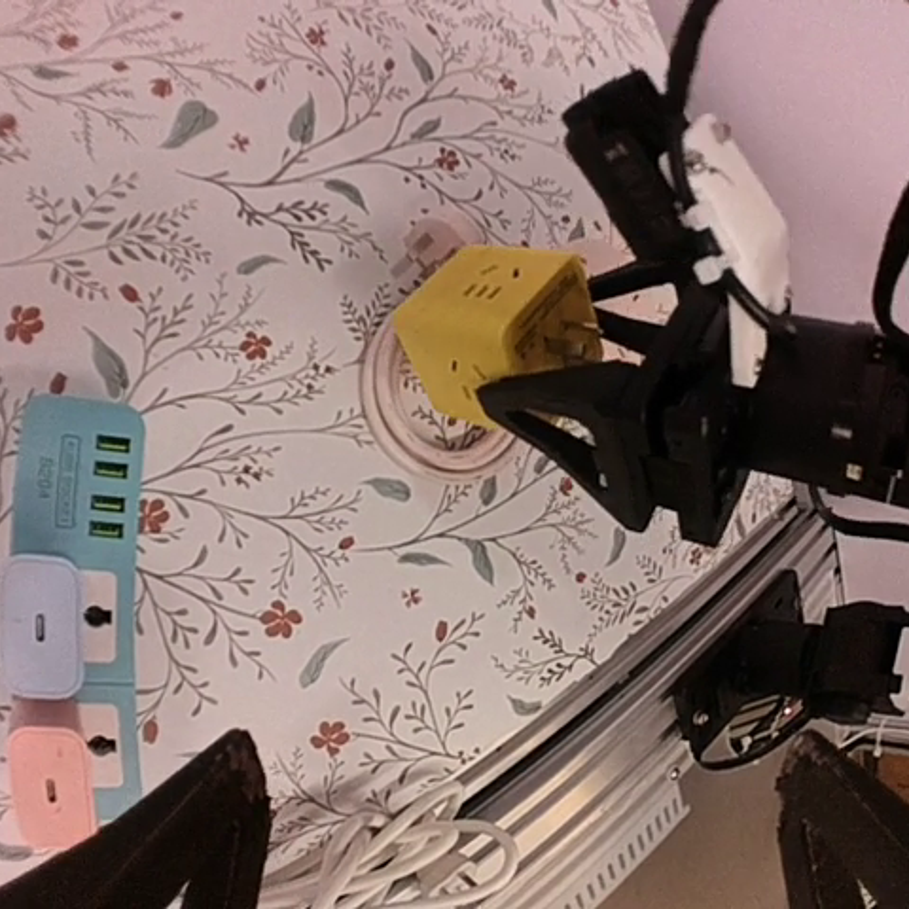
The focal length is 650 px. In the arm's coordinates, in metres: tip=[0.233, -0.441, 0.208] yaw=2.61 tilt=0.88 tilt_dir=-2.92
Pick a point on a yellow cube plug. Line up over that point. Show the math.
Yellow cube plug: at (502, 311)
Spot straight below the gripper: (202, 611)
Offset right in the image ≈ 0.080 m
Offset up in the image ≈ 0.119 m
Image right, in the arm's axes = (cos(yaw), sin(yaw)) = (cos(2.61), sin(2.61)) = (-0.862, 0.507)
Image up, in the arm's axes = (-sin(yaw), cos(yaw)) = (-0.507, -0.862)
Move = offset right × image right + offset up × image up = 0.080 × (-0.862, 0.507) + 0.119 × (-0.507, -0.862) = (-0.129, -0.062) m
Goal = tip + move = (0.233, -0.441) + (-0.129, -0.062) = (0.104, -0.503) m
Length of the move = √((-0.129)² + (-0.062)²) = 0.143 m
Lined up before moving (within 0.02 m)? 0.143 ≥ 0.02, so no
